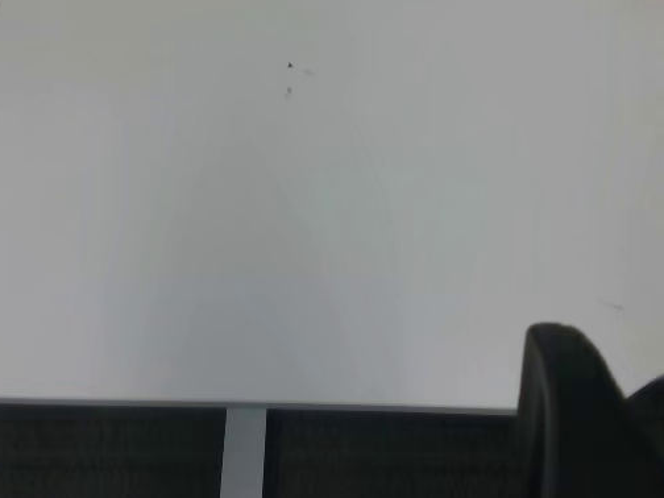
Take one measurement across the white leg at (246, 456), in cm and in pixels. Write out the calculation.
Real size ~ 6.1 cm
Edge pixels: (223, 455), (264, 457)
Size in pixels = sqrt((264 - 223)**2 + (457 - 455)**2) = 41 px
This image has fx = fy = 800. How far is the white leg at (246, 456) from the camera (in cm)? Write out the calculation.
Depth = focal length * real size / size in pixels = 800 * 6.1 / 41 = 119.0 cm
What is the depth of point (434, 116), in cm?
54.3
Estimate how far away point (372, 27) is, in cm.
57.5
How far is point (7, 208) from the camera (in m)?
0.515
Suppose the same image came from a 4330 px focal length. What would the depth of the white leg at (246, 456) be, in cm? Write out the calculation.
Depth = focal length * real size / size in pixels = 4330 * 6.1 / 41 = 644.2 cm
